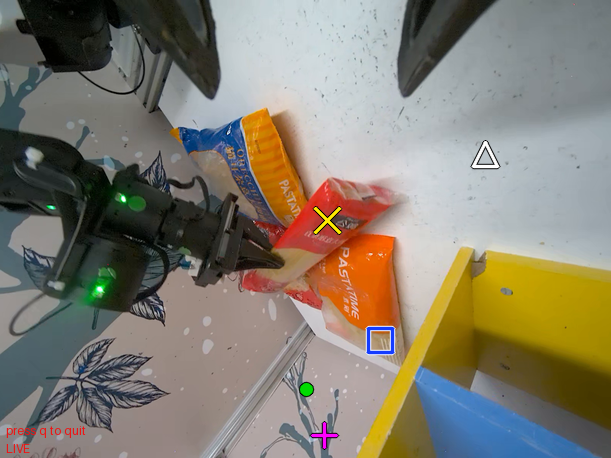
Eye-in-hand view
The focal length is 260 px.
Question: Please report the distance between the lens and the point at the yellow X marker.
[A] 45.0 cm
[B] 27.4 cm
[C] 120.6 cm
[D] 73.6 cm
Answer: [B]

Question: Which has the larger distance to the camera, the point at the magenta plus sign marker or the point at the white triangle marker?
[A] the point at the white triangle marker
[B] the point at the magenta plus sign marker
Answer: [B]

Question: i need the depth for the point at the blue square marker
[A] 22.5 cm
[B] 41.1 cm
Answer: [B]

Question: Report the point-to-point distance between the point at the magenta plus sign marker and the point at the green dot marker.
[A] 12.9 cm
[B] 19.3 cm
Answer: [A]

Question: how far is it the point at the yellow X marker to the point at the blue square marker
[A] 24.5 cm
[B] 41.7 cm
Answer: [A]

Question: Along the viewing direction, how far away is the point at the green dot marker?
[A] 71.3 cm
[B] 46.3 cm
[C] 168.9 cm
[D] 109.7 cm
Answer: [A]

